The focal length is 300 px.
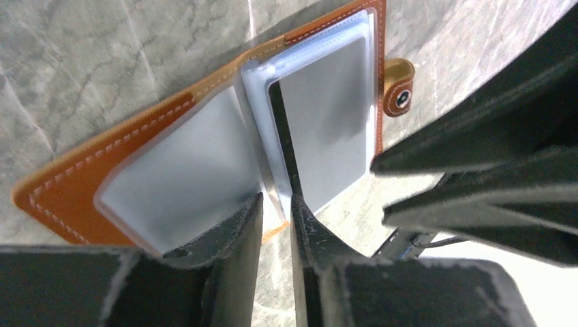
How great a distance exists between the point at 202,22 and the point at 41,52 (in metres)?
0.046

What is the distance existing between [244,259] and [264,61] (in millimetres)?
74

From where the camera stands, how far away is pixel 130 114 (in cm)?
9.8

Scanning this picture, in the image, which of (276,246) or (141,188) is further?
(276,246)

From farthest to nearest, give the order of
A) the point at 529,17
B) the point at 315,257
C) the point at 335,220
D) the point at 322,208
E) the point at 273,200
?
the point at 529,17 > the point at 335,220 > the point at 322,208 > the point at 273,200 > the point at 315,257

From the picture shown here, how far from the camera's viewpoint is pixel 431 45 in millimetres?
194

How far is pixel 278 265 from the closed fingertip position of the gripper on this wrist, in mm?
70

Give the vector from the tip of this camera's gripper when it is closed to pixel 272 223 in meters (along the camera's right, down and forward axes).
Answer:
(-0.003, 0.016, 0.018)

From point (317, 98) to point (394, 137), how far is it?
4.22 inches

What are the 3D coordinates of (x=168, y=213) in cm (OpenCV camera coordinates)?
(-4.9, 2.0, 11.9)

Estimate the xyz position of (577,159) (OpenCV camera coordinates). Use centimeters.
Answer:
(8.7, -0.2, 8.8)

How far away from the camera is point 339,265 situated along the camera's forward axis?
3.3 centimetres

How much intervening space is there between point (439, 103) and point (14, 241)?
272 mm

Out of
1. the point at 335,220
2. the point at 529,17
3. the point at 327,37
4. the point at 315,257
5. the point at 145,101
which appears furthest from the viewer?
the point at 529,17

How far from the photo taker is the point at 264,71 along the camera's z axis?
4.48 inches

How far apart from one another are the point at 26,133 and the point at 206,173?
58 mm

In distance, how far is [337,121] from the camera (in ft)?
0.500

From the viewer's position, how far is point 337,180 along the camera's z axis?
0.587 ft

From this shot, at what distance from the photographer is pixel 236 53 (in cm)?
11.1

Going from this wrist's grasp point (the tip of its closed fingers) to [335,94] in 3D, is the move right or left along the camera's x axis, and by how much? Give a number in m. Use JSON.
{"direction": "right", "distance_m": 0.029}

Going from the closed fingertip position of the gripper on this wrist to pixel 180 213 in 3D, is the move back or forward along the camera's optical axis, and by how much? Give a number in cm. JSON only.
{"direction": "back", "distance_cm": 2.6}

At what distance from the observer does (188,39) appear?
98mm

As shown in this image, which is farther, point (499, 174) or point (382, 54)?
point (382, 54)

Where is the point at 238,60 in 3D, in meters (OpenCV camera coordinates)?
(-0.019, -0.040, 0.112)

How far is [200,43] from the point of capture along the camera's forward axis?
3.99 inches

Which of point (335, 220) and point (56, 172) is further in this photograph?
point (335, 220)

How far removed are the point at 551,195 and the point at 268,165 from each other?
0.353 ft
